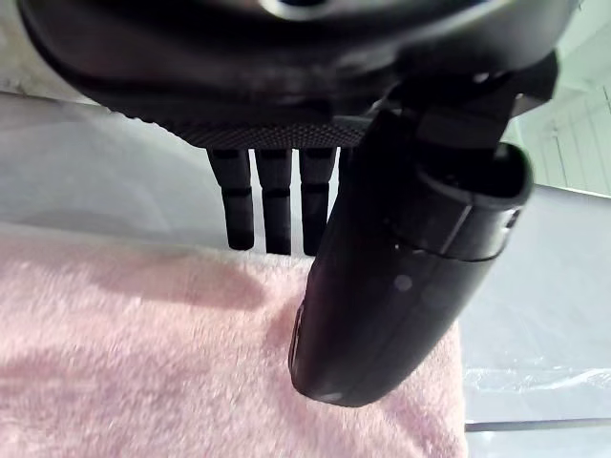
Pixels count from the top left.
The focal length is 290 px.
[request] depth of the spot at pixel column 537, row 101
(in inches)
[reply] 2 in
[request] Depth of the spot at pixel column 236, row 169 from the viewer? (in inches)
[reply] 5 in
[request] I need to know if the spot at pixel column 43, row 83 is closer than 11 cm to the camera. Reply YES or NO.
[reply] NO
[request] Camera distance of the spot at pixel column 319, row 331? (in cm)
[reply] 7 cm
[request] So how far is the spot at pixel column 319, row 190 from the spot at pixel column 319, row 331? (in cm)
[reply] 8 cm
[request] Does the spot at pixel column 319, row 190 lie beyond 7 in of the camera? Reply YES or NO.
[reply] NO
